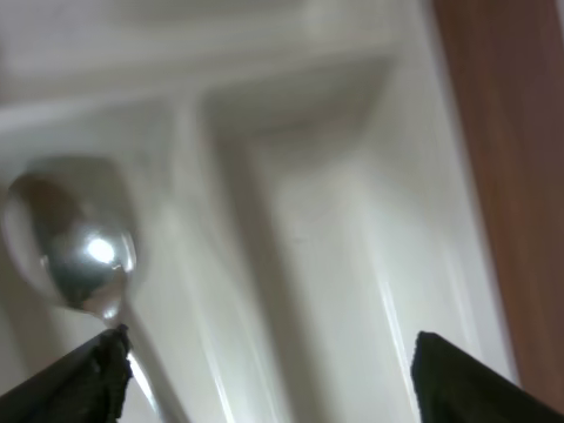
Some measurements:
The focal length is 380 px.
What's the z-distance of the spot at 148,147 from the camera? (Unit: mm) Reply in plain English. Relative to the camera, the spot at 148,147 sits at a depth of 166 millimeters.
What's the z-distance of the spot at 249,100 from the camera? (Unit: mm) Reply in plain English. Relative to the camera, the spot at 249,100 sits at a depth of 169 millimeters.
What's the z-distance of the spot at 39,250 from the camera? (Unit: mm) Reply in plain English. Relative to the camera, the spot at 39,250 sits at a depth of 152 millimeters.
What's the z-distance of the spot at 209,205 from the camera? (Unit: mm) Reply in plain English. Relative to the camera, the spot at 209,205 sits at a depth of 163 millimeters.
What's the z-distance of the spot at 319,335 from the camera? (Unit: mm) Reply in plain English. Relative to the camera, the spot at 319,335 sits at a depth of 212 millimeters.
